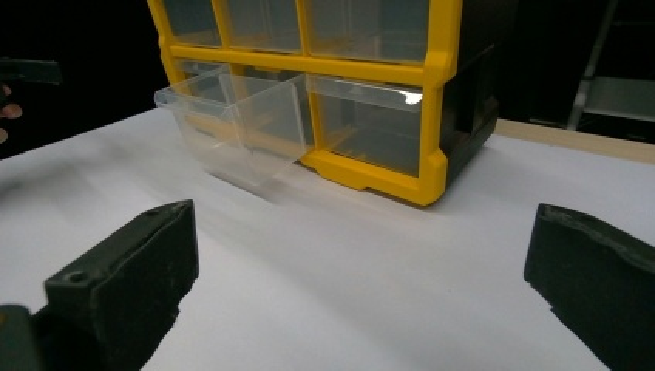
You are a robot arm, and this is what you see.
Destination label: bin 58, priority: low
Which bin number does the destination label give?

Bin 58

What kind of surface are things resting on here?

A white tabletop

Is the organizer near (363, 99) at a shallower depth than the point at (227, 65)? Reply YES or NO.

YES

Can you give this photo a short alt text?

A gripper faces a yellow and black organizer with a clear drawer pulled open.

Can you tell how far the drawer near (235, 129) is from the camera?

Its depth is about 28.2 cm.

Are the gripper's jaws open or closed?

Open

